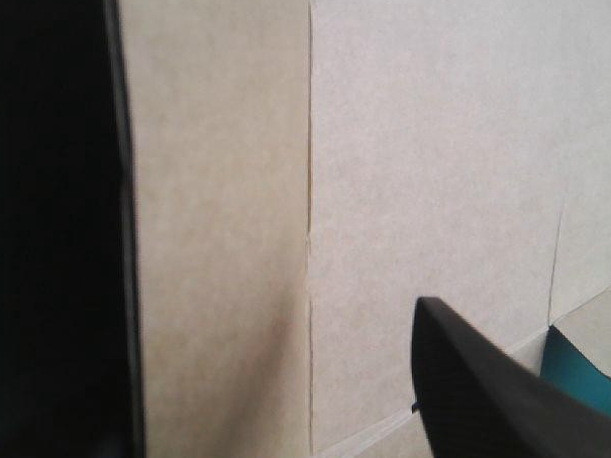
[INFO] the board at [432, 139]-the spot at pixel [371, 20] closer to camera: the spot at pixel [371, 20]
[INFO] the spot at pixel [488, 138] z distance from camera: 23 centimetres
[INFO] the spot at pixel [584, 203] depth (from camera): 30 centimetres
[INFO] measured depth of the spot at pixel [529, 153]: 25 centimetres
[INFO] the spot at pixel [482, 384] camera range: 8 centimetres
